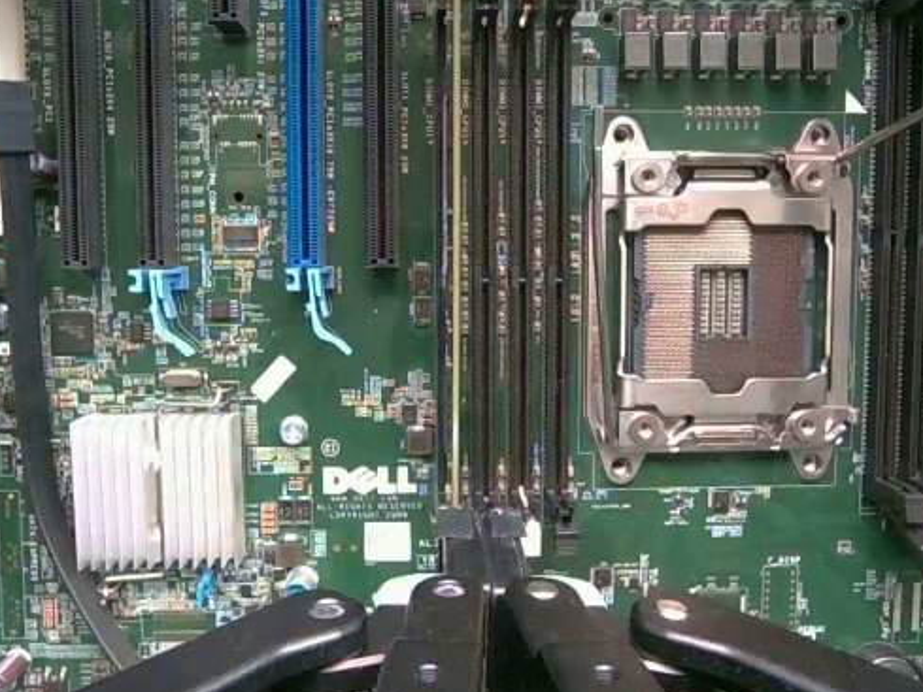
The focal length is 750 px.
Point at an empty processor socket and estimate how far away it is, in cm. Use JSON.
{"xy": [721, 285], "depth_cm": 20.9}
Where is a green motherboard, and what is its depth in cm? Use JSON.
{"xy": [268, 410], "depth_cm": 21.0}
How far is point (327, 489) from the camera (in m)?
0.212
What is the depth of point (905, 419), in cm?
21.4
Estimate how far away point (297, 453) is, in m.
0.211
